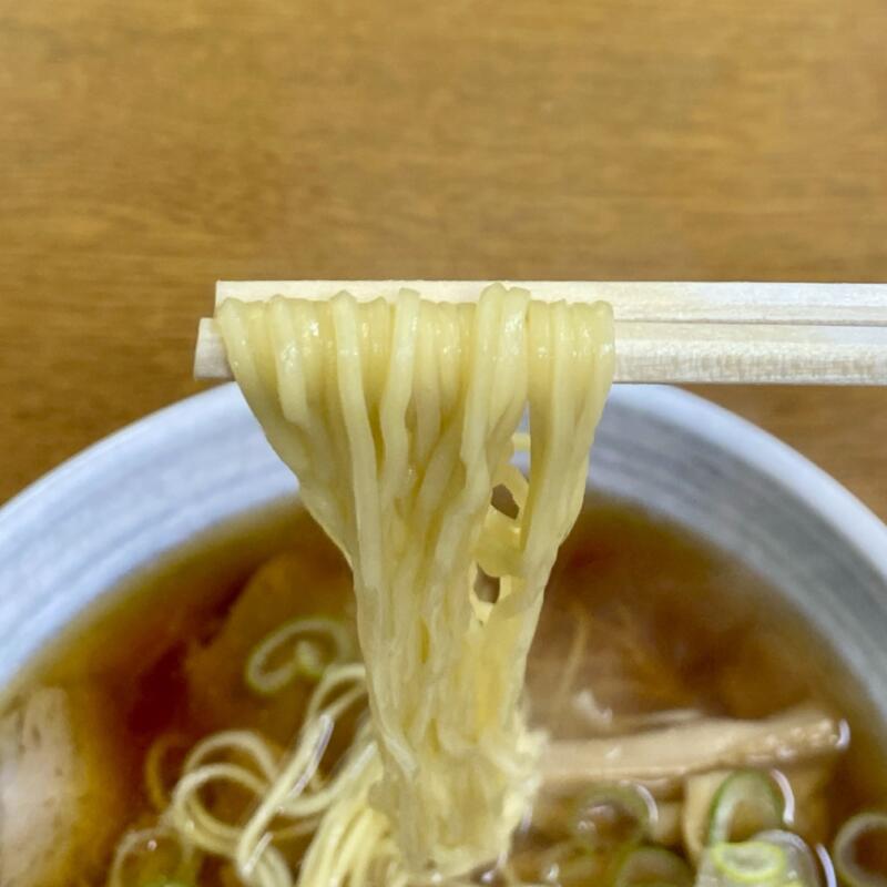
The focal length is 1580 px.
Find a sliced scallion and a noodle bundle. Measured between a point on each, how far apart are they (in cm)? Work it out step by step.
Sliced scallion: pixel (613, 816), depth ≈ 26.8 cm
Noodle bundle: pixel (435, 520), depth ≈ 20.6 cm
Gap across the image ≈ 6.1 cm
Depth gap = 26.8 - 20.6 = 6.2 cm
Total distance = sqrt(gap across the image^2 + depth gap^2) = sqrt(6.1^2 + 6.2^2) = 8.7 cm
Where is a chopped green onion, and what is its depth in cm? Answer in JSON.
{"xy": [298, 655], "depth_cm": 27.9}
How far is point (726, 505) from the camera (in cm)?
26.2
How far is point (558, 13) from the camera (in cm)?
31.8
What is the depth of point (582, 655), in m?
0.279
